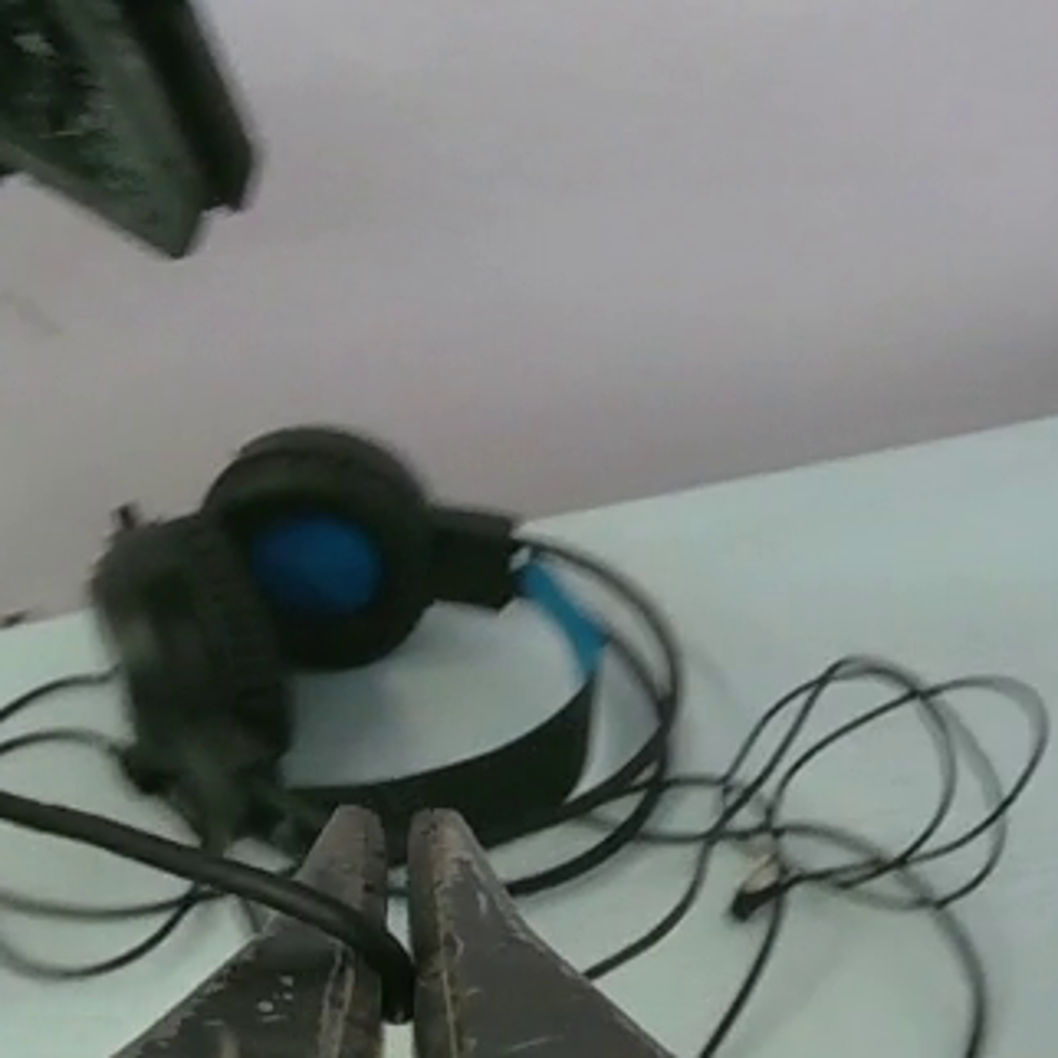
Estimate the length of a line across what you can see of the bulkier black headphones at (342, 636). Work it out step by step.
True size ≈ 18.2 cm
Edge pixels: (107, 640), (606, 632)
Size in pixels = √((606 - 107)² + (640 - 632)²) = 499 px
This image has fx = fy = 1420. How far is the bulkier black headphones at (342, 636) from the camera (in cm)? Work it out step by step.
Distance = focal length × true size / size in pixels = 1420 × 18.2 / 499 = 51.8 cm
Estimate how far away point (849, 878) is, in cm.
47.4
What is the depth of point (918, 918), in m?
0.460
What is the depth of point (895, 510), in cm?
65.7
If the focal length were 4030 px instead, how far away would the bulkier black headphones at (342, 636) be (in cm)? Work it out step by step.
Distance = focal length × true size / size in pixels = 4030 × 18.2 / 499 = 147.0 cm
